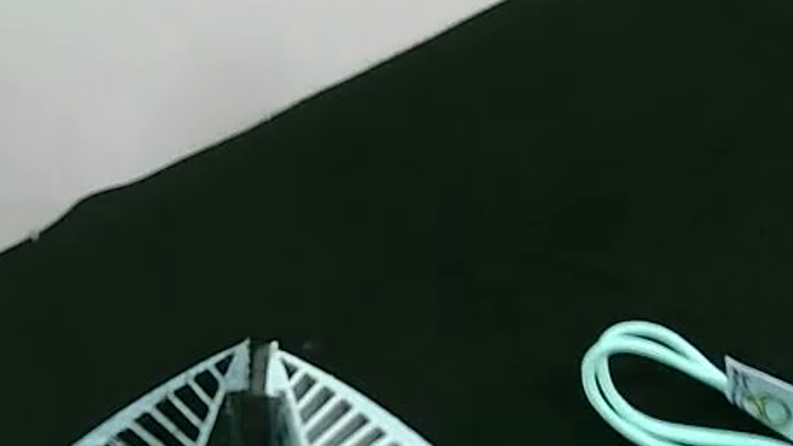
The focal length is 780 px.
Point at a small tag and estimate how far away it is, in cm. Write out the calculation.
Location: (767, 400)
Opposite edges: (756, 417), (773, 377)
Size in the image = √((773 − 756)² + (417 − 377)²) = 43 px
Physical size ≈ 1.6 cm
Distance = focal length × physical size / size in the image = 780 × 1.6 / 43 = 29.0 cm
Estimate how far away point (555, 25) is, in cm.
44.7
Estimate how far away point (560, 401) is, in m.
0.310
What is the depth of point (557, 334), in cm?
33.0
